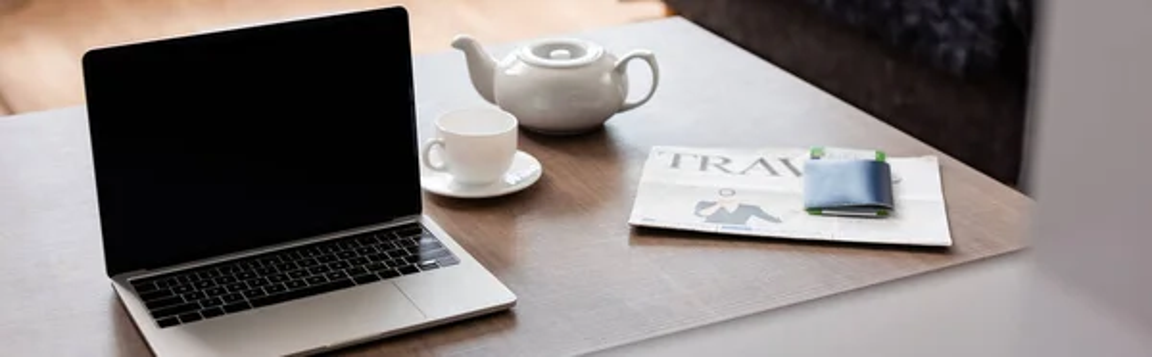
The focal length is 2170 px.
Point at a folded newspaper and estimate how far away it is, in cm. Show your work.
Position in the image: (778, 196)
Endpoints: (640, 185), (947, 215)
Size in pixels = sqrt((947 - 640)^2 + (215 - 185)^2) = 308 px
Real size: about 31.9 cm
Distance = focal length * real size / size in pixels = 2170 * 31.9 / 308 = 224.8 cm
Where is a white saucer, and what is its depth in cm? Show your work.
Position in the image: (502, 187)
Endpoints: (425, 189), (542, 173)
Size in pixels = sqrt((542 - 425)^2 + (189 - 173)^2) = 118 px
Real size: about 12.5 cm
Distance = focal length * real size / size in pixels = 2170 * 12.5 / 118 = 229.9 cm
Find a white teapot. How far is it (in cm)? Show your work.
Position in the image: (555, 83)
Endpoints: (469, 73), (655, 91)
Size in pixels = sqrt((655 - 469)^2 + (91 - 73)^2) = 187 px
Real size: about 20.9 cm
Distance = focal length * real size / size in pixels = 2170 * 20.9 / 187 = 242.5 cm
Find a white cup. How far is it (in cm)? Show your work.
Position in the image: (473, 144)
Endpoints: (423, 156), (515, 137)
Size in pixels = sqrt((515 - 423)^2 + (156 - 137)^2) = 94 px
Real size: about 9.8 cm
Distance = focal length * real size / size in pixels = 2170 * 9.8 / 94 = 226.2 cm
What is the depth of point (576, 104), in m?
2.411
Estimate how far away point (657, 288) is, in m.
2.035
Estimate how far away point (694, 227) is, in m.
2.163
